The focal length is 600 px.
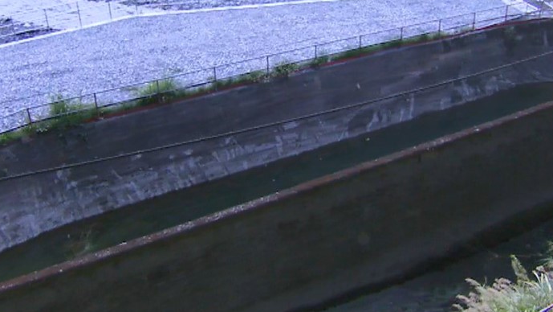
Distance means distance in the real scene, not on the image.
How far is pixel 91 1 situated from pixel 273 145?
12.9 metres

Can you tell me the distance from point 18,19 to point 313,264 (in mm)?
16664

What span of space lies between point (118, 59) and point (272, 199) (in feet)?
30.6

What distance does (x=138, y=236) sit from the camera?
1479 centimetres

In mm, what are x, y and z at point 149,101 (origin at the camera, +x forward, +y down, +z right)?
(15750, -1420, -3334)

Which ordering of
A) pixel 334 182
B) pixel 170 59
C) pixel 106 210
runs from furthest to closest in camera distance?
pixel 170 59 → pixel 106 210 → pixel 334 182

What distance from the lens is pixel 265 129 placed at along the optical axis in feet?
55.6

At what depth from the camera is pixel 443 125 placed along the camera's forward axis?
19.5m

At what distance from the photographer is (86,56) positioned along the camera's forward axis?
19.0m

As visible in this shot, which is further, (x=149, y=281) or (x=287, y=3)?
(x=287, y=3)

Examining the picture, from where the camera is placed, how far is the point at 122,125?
15.3 metres

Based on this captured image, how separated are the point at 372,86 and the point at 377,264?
7110mm

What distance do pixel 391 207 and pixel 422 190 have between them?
929mm

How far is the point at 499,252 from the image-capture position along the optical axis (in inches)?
574

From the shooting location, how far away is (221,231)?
37.4ft

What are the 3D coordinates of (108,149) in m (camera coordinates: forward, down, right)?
(15.11, -0.15, -4.23)

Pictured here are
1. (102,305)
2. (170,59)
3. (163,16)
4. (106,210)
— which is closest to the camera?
(102,305)

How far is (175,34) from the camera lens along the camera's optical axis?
68.9 ft

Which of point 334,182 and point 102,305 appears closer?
point 102,305

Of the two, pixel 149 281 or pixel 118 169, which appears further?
pixel 118 169

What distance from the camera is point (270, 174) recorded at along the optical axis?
55.1 feet

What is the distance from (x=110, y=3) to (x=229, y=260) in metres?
16.9

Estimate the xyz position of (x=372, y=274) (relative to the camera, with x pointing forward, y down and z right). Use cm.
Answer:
(1351, 265, 215)
